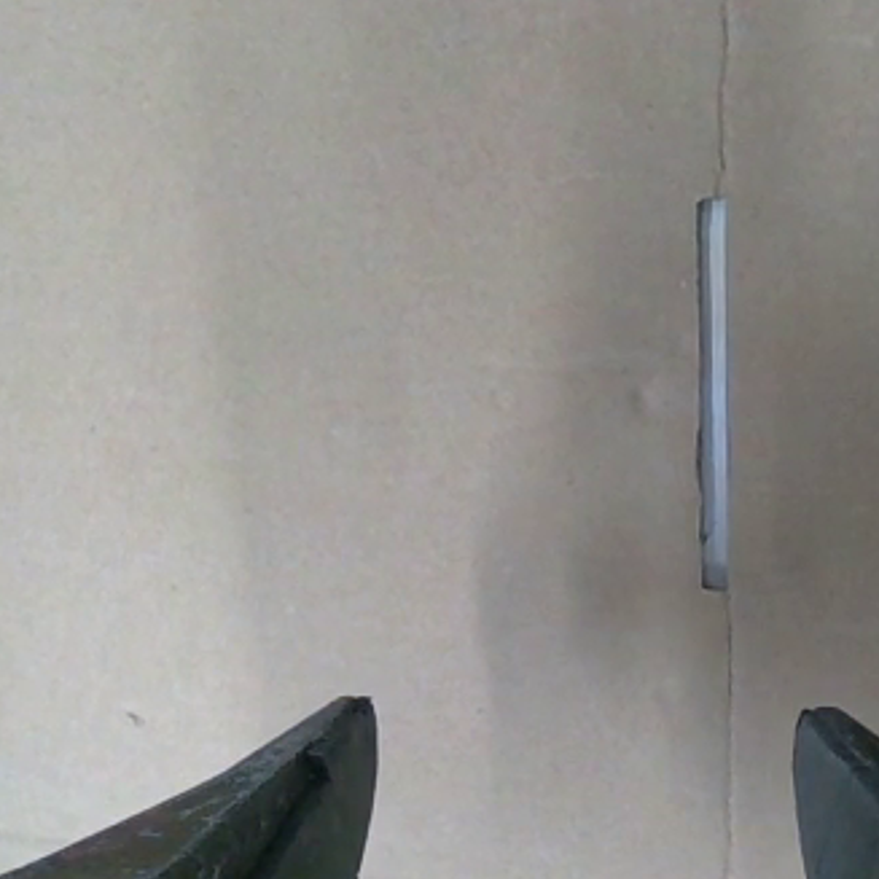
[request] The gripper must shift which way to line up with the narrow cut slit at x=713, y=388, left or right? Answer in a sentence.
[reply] For the narrow cut slit at x=713, y=388, it's right.
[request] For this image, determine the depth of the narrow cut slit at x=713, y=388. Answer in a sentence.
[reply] It's about 0.164 meters away.
